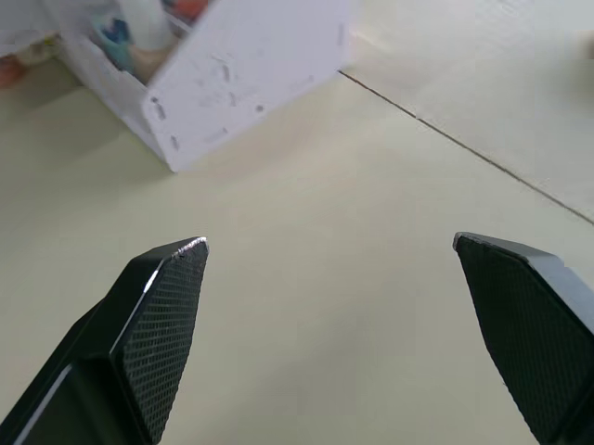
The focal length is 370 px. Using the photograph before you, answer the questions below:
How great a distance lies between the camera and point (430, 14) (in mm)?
399

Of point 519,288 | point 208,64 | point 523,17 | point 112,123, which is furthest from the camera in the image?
point 523,17

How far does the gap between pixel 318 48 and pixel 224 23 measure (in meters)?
0.10

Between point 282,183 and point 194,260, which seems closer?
point 194,260

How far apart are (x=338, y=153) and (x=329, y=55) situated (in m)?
0.10

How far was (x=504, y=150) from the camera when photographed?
0.923 ft

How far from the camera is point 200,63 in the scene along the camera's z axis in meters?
0.24

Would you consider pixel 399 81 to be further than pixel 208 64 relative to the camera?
Yes

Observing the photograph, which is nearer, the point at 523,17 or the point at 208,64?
the point at 208,64

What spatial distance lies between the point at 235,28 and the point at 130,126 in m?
0.12

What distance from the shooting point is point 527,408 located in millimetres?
70

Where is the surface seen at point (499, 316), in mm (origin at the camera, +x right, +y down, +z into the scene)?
(45, 22, 79)

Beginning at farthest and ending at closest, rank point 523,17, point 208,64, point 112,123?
point 523,17
point 112,123
point 208,64

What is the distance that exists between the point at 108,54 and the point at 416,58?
10.82 inches

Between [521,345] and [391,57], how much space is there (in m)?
0.34

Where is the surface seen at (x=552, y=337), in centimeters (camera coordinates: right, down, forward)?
(4.5, 2.1, 6.3)

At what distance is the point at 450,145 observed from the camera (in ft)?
0.94

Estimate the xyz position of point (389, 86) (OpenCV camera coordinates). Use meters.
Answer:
(0.085, -0.120, 0.331)

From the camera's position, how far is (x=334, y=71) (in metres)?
0.35

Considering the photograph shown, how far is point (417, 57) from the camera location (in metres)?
0.35

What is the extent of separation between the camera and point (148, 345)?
0.210ft

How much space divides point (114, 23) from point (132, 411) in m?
0.28

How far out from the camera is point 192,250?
8.9 centimetres
